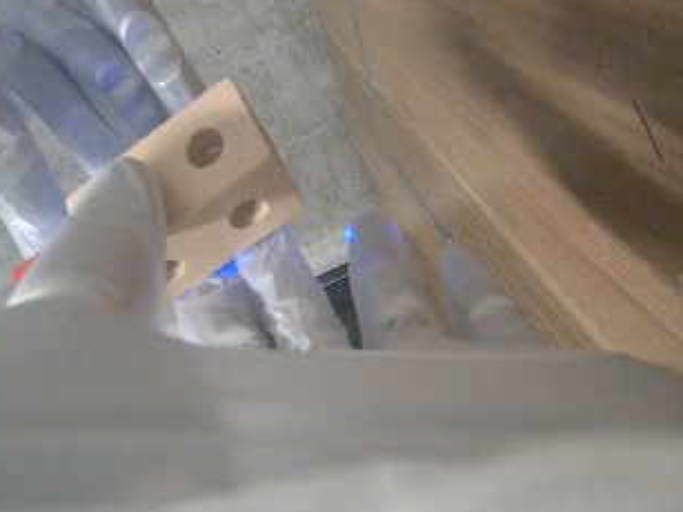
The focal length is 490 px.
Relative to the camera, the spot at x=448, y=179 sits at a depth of 402 mm.
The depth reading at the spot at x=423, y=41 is 340 mm.
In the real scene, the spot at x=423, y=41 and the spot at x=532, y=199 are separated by 129 mm, point to point.
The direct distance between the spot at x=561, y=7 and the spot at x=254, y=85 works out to 583 mm.
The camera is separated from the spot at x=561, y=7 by 193 mm.
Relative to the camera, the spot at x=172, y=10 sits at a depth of 650 mm.
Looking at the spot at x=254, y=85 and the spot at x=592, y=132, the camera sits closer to the spot at x=592, y=132.
